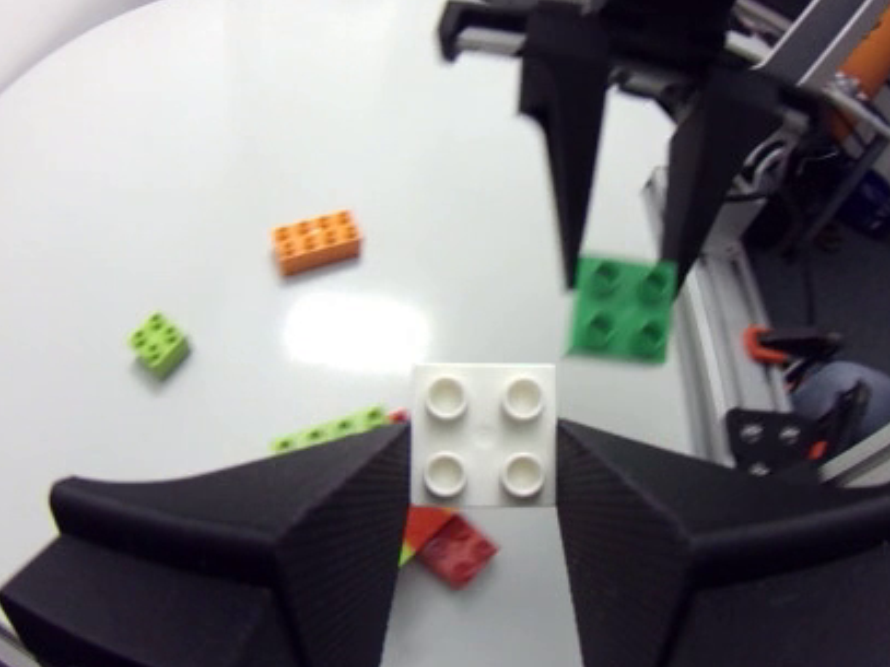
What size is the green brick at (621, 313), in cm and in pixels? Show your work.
Physical size ≈ 3.0 cm
Edges: (616, 359), (628, 261)
Size in the image = √((628 - 616)² + (359 - 261)²) = 99 px
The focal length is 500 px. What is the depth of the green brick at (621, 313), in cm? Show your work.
Depth = focal length × physical size / size in the image = 500 × 3.0 / 99 = 15.2 cm
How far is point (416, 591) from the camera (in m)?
0.24
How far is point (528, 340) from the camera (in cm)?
35.6
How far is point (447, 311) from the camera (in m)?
0.35
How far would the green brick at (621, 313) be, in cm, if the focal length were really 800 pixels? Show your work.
Depth = focal length × physical size / size in the image = 800 × 3.0 / 99 = 24.2 cm
